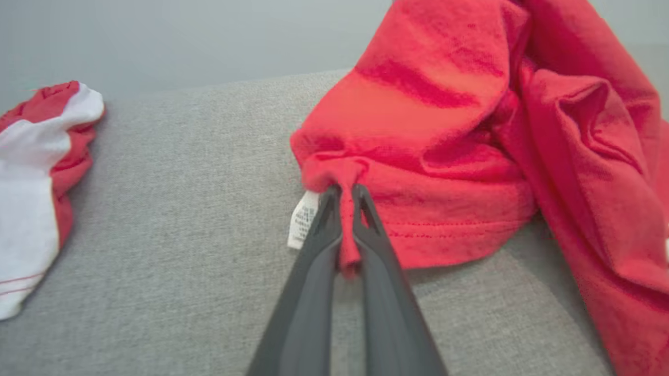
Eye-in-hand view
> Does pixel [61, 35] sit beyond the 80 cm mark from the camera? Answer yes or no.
no
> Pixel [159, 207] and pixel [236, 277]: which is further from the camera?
pixel [159, 207]
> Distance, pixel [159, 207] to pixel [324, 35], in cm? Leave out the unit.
51.4
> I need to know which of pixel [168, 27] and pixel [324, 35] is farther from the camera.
pixel [324, 35]
